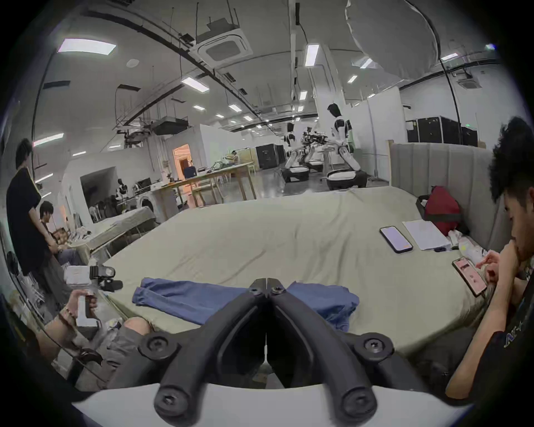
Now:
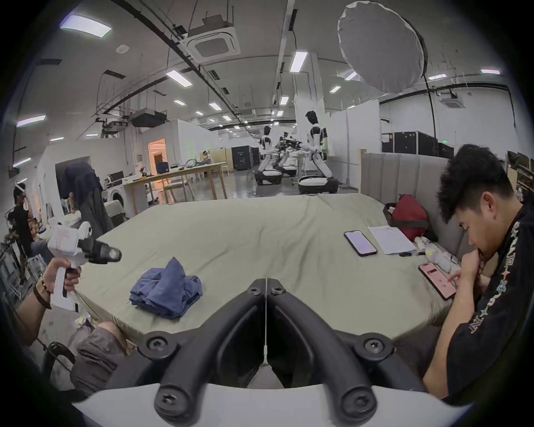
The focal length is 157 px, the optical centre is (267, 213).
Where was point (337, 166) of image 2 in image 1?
[364, 159]
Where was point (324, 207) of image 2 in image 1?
[357, 203]
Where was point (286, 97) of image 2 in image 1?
[305, 92]
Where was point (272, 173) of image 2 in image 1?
[299, 170]
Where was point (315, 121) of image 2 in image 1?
[338, 114]
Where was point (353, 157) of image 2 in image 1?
[379, 148]
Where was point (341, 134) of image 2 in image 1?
[365, 125]
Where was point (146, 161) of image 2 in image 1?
[172, 167]
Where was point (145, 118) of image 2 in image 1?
[167, 126]
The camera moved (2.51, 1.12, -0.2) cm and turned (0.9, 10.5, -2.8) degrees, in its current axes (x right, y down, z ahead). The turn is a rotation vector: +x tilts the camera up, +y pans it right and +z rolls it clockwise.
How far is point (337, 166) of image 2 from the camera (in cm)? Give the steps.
In image 1: (364, 159)
Lens distortion: too large to triangulate
Depth by eye ≈ 360.8 cm
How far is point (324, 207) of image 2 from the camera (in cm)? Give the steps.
In image 1: (357, 203)
Lens distortion: too large to triangulate
Depth by eye ≈ 93.6 cm
